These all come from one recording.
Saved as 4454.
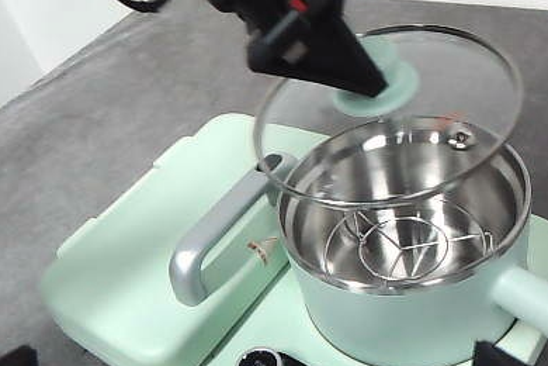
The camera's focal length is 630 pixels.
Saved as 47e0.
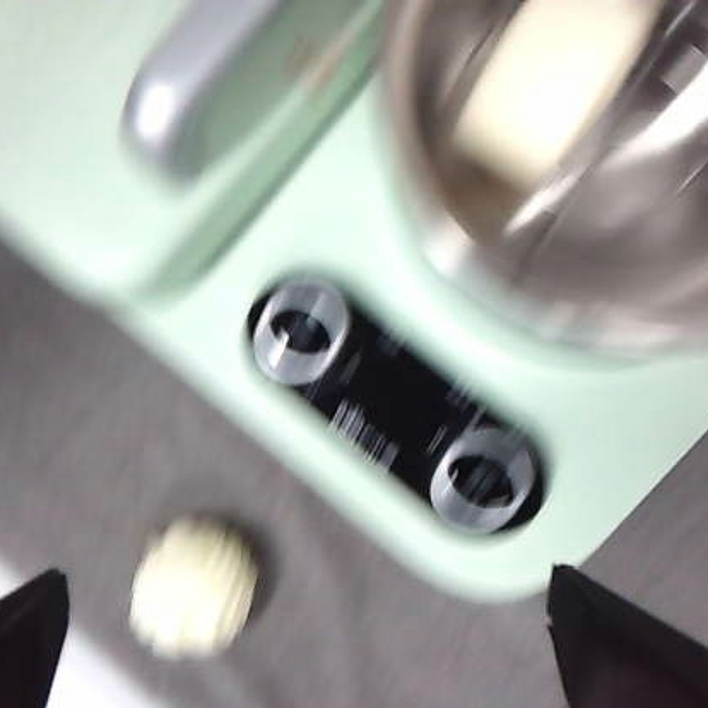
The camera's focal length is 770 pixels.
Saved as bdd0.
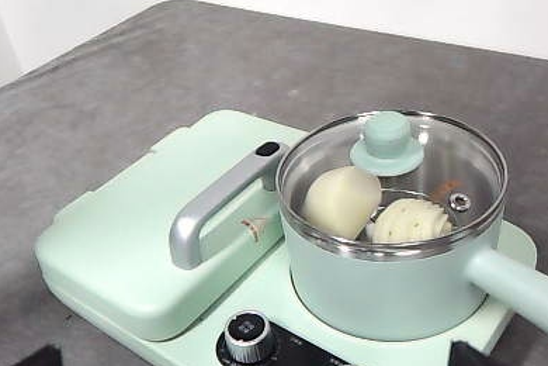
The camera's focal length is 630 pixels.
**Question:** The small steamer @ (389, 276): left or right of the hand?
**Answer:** Right.

